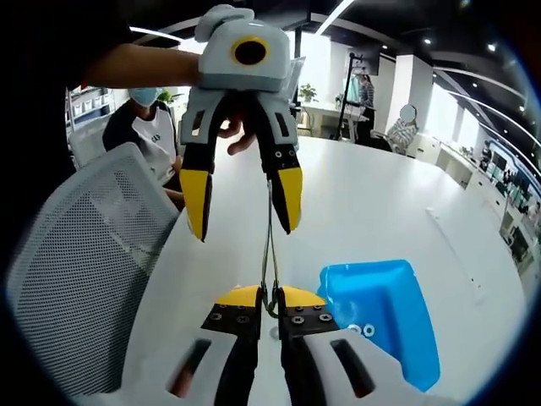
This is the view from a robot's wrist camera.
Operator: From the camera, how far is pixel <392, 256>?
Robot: 9 in
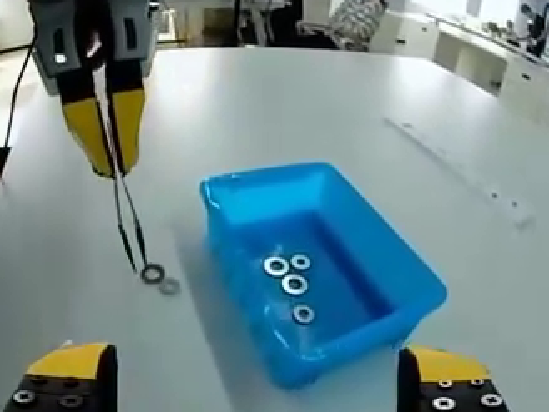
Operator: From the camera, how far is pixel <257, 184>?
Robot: 12 in
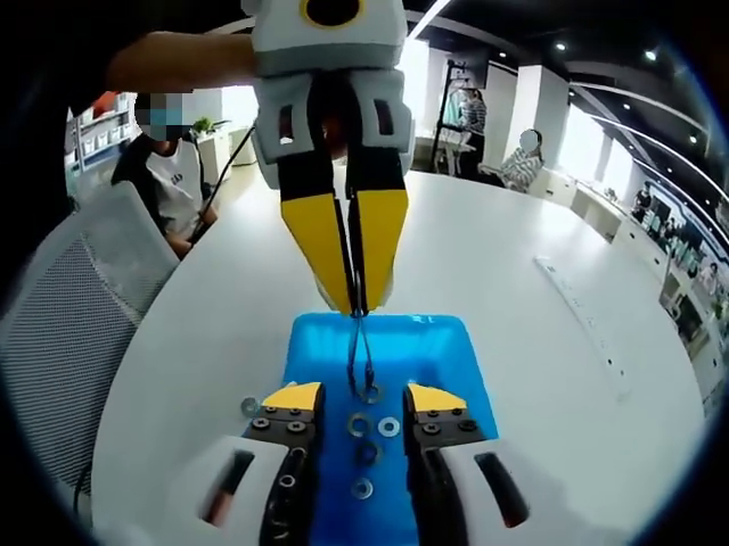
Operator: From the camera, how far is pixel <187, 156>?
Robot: 23 in
